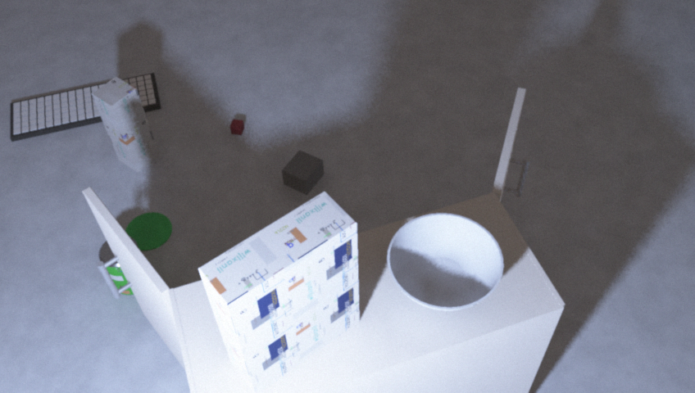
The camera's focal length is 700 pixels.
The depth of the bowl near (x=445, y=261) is 0.98 metres.
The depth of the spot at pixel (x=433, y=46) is 1.87 metres.
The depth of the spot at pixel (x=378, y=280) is 0.97 metres.
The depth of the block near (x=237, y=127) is 1.66 metres.
